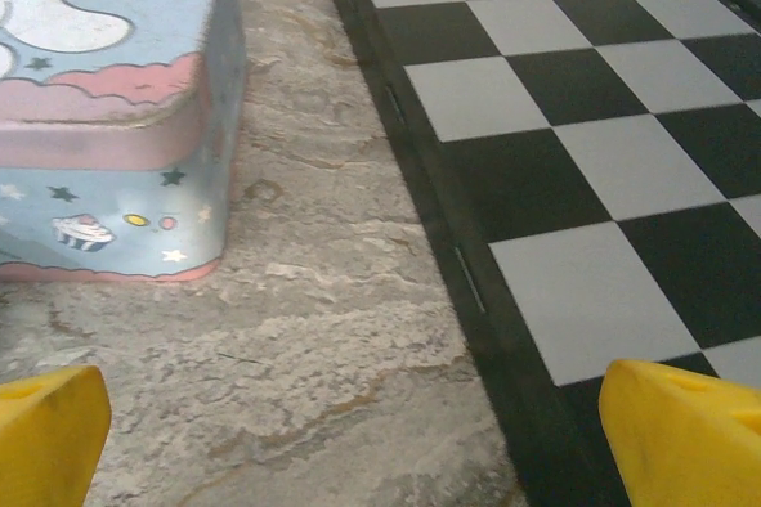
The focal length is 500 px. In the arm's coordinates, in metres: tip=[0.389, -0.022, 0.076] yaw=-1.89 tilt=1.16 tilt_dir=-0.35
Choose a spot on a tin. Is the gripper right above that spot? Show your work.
Tin: at (79, 82)
Going straight down, the gripper lands at: (345, 467)
Error right in the image ~ -0.066 m
Error up in the image ~ 0.066 m
Image right, in the arm's axes = (cos(yaw), sin(yaw)) = (cos(-1.89), sin(-1.89)) = (-0.314, -0.949)
Image up, in the arm's axes = (-sin(yaw), cos(yaw)) = (0.949, -0.314)
Move = error right * image right + error up * image up = -0.066 * (-0.314, -0.949) + 0.066 * (0.949, -0.314) = (0.083, 0.042) m
Goal = tip + move = (0.389, -0.022) + (0.083, 0.042) = (0.472, 0.020) m
Length of the move = sqrt(0.083**2 + 0.042**2) = 0.093 m
Lined up (within 0.02 m)? 0.093 >= 0.02, so no
